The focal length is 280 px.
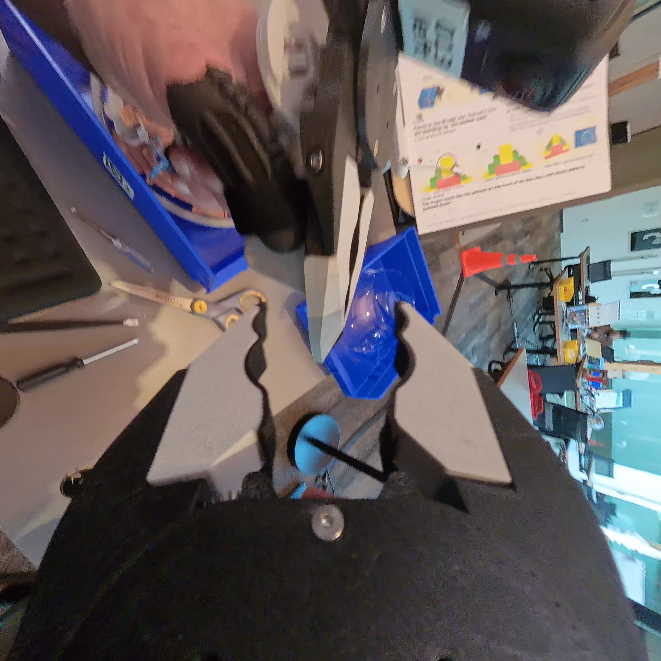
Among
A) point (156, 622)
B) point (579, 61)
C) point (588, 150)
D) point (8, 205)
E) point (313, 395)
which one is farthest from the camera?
point (313, 395)

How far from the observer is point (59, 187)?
289mm

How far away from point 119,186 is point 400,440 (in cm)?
41.3

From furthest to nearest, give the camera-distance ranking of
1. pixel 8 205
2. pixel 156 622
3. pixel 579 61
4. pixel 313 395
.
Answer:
pixel 313 395, pixel 8 205, pixel 579 61, pixel 156 622

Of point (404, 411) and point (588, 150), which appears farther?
point (588, 150)

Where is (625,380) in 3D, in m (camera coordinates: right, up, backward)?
(5.242, -0.885, -4.936)

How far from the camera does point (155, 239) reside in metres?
0.350

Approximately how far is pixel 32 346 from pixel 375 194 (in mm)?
360

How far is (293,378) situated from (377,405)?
190.3 centimetres

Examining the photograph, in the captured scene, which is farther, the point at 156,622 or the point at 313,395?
the point at 313,395

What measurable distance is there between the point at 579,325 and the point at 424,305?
14.355 feet

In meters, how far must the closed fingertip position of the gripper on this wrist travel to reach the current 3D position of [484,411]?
0.095

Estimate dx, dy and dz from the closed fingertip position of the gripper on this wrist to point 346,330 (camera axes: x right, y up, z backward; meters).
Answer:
(0.031, -0.015, -0.386)

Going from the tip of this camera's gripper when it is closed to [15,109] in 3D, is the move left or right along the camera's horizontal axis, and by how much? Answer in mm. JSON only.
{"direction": "left", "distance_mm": 304}

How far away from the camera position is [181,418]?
0.238ft

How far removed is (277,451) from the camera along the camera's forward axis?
5.379 ft

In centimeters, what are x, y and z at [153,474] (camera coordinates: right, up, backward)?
(-3.8, -3.1, -6.0)

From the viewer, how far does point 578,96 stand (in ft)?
1.275

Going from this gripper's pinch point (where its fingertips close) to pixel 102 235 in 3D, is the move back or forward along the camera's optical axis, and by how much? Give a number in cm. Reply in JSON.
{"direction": "forward", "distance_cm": 16.1}

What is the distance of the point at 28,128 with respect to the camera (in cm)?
27.3

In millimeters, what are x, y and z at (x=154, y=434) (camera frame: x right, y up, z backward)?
(-43, -26, -68)

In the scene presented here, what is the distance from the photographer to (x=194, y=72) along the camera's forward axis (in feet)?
0.370

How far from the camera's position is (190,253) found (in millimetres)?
296

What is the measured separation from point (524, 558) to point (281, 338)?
0.448 meters

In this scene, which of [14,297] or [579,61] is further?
[14,297]

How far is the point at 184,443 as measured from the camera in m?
0.067

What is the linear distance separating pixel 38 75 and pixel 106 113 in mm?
69
